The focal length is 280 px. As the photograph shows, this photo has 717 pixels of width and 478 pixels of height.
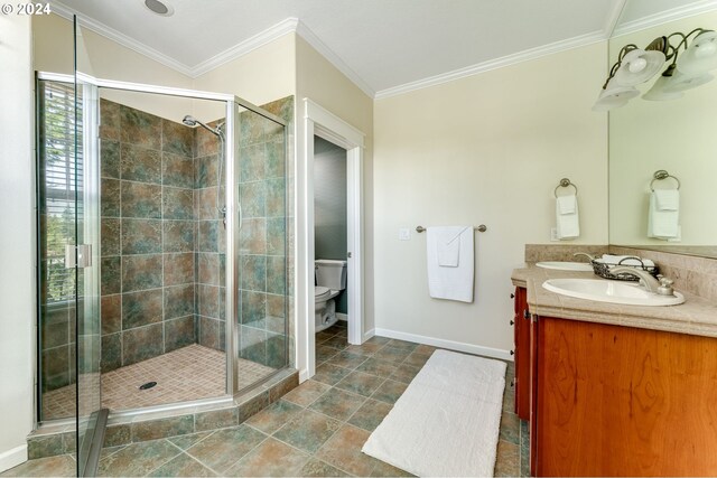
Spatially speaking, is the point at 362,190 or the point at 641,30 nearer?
the point at 641,30

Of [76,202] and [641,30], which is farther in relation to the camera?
[641,30]

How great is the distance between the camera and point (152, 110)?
2.34m

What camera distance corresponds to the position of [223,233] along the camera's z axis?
7.86ft

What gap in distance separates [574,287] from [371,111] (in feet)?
7.99

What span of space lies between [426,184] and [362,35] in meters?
1.32

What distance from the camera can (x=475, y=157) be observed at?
2500 mm

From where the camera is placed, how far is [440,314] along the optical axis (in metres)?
2.70

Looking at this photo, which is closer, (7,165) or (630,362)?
(630,362)

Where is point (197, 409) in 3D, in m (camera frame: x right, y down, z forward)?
(-0.89, 0.94, 1.57)

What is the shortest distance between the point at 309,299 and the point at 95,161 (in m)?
1.61

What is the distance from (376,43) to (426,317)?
7.92 ft

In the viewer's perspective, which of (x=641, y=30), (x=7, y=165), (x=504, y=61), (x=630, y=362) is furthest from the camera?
(x=504, y=61)

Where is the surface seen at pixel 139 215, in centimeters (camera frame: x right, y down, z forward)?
(-177, -19, 228)

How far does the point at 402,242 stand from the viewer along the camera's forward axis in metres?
2.88

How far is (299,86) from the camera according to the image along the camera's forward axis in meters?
2.06

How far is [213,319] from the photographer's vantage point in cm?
252

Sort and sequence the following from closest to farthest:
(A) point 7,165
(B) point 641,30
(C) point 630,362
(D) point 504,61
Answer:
(C) point 630,362 < (A) point 7,165 < (B) point 641,30 < (D) point 504,61

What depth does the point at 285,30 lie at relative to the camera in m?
2.02

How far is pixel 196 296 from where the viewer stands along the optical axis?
2.62 m

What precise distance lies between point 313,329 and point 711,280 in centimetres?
208

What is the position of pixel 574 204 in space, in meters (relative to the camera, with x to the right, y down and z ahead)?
(1.58, -0.25, 2.08)

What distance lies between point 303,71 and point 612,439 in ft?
8.32
